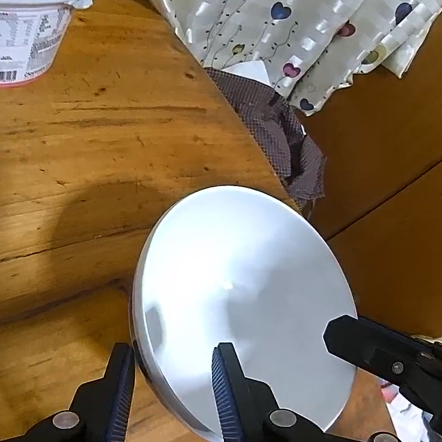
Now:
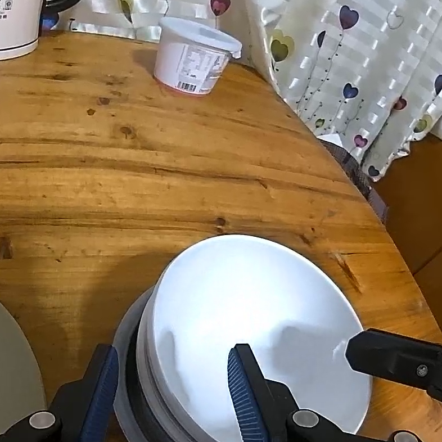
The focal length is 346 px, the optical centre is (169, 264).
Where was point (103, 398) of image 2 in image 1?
on the gripper
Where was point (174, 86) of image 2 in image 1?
out of view
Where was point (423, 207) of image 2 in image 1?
[366, 149]
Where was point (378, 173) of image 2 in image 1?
[312, 107]
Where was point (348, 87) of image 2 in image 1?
[278, 6]
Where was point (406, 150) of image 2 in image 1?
[349, 82]
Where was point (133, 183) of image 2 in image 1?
out of view
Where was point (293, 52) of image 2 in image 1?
out of view
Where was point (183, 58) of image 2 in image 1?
out of view
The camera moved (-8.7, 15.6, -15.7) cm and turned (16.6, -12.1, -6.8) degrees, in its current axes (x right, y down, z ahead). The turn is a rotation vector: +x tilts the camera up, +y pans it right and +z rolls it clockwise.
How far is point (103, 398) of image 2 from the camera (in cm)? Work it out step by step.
Same point in image 1: it moves with the camera, so can't triangulate
Estimated depth ≈ 9.6 cm
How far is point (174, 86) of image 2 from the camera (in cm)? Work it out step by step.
Same point in image 1: out of view, so can't triangulate
Estimated depth ≈ 42.7 cm
